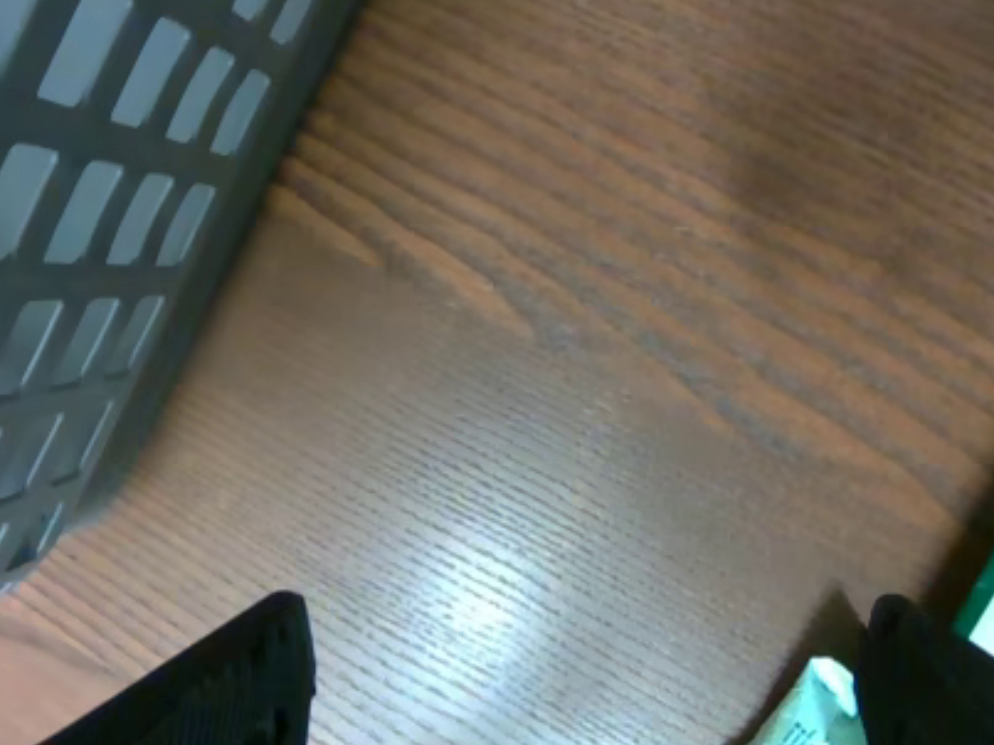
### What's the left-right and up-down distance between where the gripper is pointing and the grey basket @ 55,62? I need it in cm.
left 10.2 cm, up 5.5 cm

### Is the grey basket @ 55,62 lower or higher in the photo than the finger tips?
higher

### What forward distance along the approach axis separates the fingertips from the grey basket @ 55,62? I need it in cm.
9.4 cm

